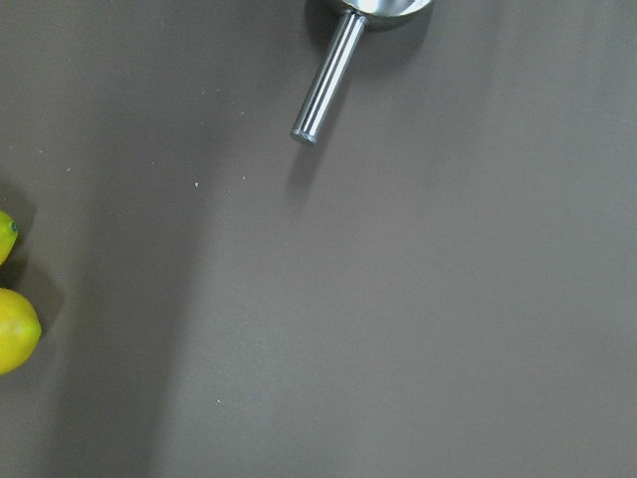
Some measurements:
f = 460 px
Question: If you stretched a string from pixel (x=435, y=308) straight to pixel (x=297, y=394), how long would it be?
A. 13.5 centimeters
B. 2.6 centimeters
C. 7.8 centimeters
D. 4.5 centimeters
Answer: A

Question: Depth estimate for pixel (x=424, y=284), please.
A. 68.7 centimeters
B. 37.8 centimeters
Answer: B

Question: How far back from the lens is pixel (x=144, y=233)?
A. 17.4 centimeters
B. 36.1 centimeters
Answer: B

